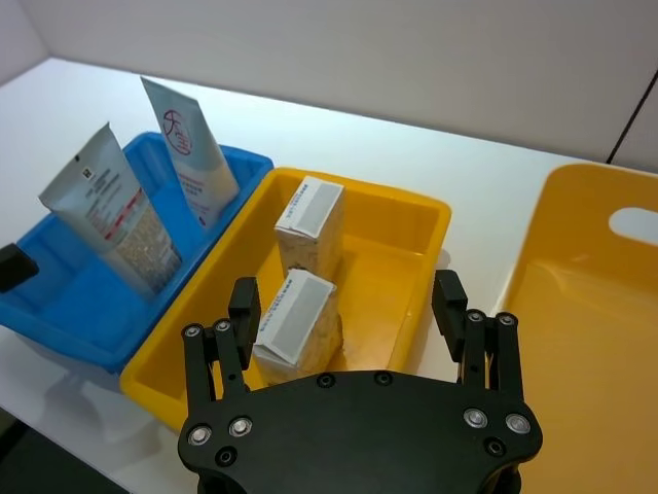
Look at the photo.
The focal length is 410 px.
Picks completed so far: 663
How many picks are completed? 663 picks
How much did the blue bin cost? The photo doesn't show what the blue bin cost, so I can't tell.
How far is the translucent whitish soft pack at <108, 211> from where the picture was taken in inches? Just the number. 11.1
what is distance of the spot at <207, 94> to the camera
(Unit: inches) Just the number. 24.5
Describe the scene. A black two-fingered gripper reaches over a white table holding plastic bins. A blue bin on the left holds two pale pouches, and a yellow bin in the middle holds two packs with whitish tops. Another yellow-orange bin on the right looks empty in the part that's visible.
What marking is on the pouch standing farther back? It has a red circular logo on its pale front.
